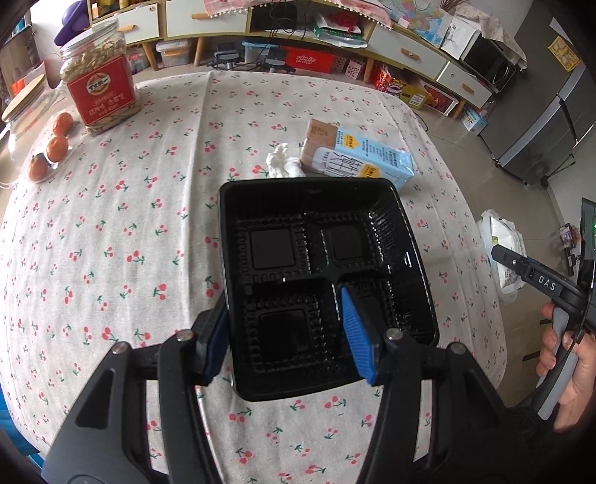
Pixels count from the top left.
- distance from camera to the spot at pixel (281, 111) (inches): 11
- distance from camera to the spot at pixel (368, 220) (inches): 6
- distance from camera to the spot at pixel (191, 56) (inches): 31
- distance from camera to the spot at pixel (252, 282) (inches): 5
- distance from camera to the spot at pixel (270, 172) (inches): 9
